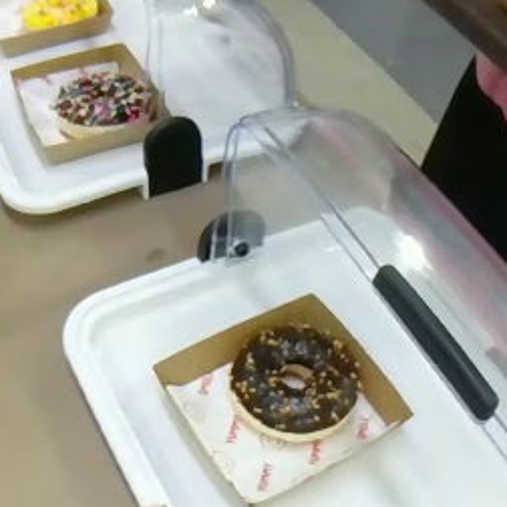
**Question:** Work out how far the donut @ column 296, row 383 is from the camera's viewpoint. Roughly is fine.
**Answer:** Maybe 52 cm.

**Question:** Tell me the width of the donut @ column 296, row 383 in the real world. Roughly is fine.
**Answer:** About 9 cm, judging by the image.

